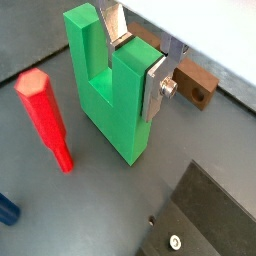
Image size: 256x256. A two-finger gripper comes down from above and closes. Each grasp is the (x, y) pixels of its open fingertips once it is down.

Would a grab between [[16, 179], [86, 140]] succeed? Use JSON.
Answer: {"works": false, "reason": "misses"}

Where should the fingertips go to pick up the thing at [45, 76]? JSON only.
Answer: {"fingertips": [[20, 132], [70, 103]]}

